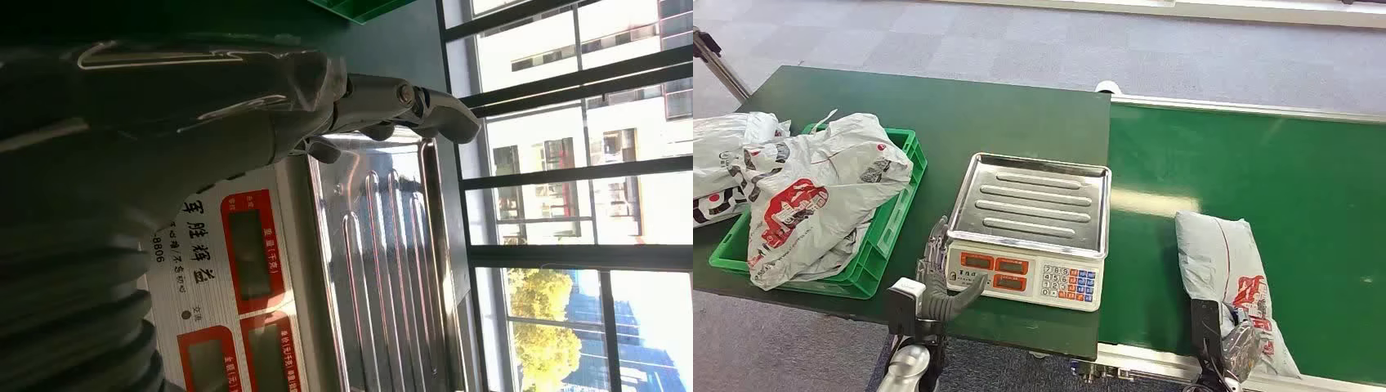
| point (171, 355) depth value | 0.182 m |
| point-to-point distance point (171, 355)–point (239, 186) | 0.095 m |
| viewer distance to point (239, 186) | 0.195 m |
